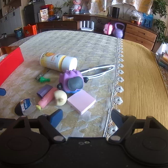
(1) Let me know the depth of the pink block @ [81, 101]. Use millimetres. A rough figure will do.
Solution: 184 millimeters
(2) how far is the pink block @ [81, 101] from the yellow cloth @ [141, 80] in real life
Use millimetres. A rough figure will do.
Solution: 190 millimeters
(3) Which is nearer to the camera, would you say: the yellow cloth @ [141, 80] or the surface at [124, 23]?
Solution: the yellow cloth @ [141, 80]
(4) The surface at [116, 36] is how far from the surface at [145, 71] in millimetres? A rough figure will do.
Solution: 1335 millimeters
(5) Length of the straight line joining the surface at [112, 133] and the surface at [110, 19] in millimetres? A rough figure will do.
Solution: 1607 millimeters
(6) i need the depth for the surface at [46, 34]
Use millimetres. A rough figure will do.
Solution: 488 millimeters
